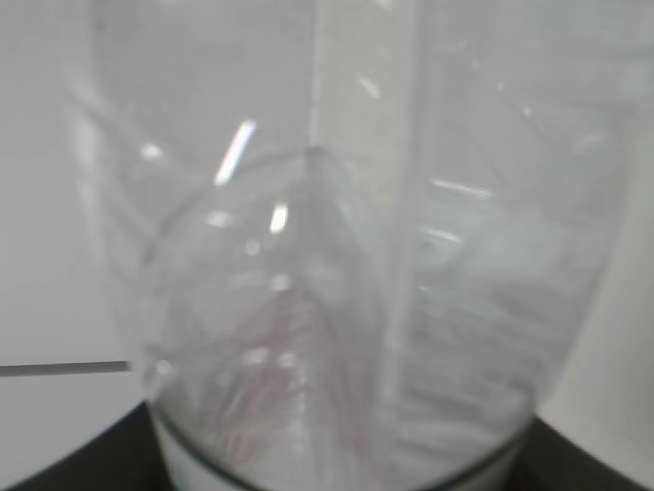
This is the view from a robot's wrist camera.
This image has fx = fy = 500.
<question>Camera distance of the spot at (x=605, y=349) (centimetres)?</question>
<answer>Around 26.4 cm.</answer>
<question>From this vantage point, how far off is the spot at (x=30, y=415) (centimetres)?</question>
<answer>Approximately 36.9 cm.</answer>
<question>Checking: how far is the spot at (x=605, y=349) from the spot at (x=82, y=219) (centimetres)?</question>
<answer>I'd say 34.0 cm.</answer>
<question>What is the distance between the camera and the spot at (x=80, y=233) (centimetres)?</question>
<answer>Approximately 36.2 cm.</answer>
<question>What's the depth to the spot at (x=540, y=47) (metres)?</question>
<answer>0.344 m.</answer>
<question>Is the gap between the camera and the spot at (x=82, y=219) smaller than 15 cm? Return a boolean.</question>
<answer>False</answer>
